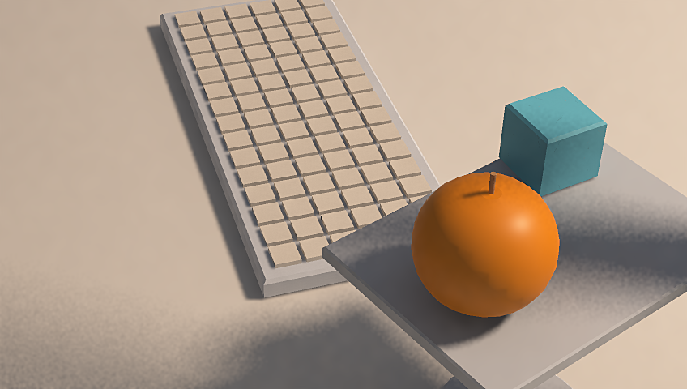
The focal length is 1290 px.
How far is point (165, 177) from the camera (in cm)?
83.3
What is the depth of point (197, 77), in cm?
89.5
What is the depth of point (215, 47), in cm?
91.9
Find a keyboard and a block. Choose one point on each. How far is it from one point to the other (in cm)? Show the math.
Keyboard: at (294, 130), depth ~ 84.6 cm
Block: at (552, 140), depth ~ 60.1 cm
Offset in the image plane ~ 13.0 cm
Depth offset = 84.6 - 60.1 = 24.5 cm
Distance = sqrt(offset in the image plane**2 + depth offset**2) = sqrt(13.0**2 + 24.5**2) = 27.7 cm
